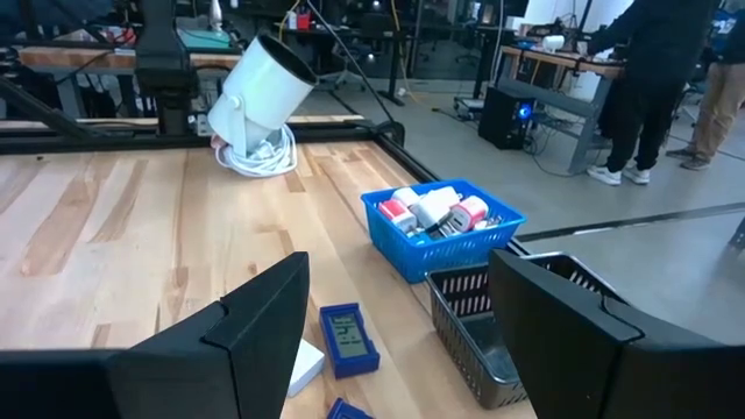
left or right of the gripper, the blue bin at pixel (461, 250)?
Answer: right
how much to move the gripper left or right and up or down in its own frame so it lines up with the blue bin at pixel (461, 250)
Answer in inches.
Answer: 3.1 to the right; 4.6 down
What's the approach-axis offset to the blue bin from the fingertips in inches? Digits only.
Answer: 9.8
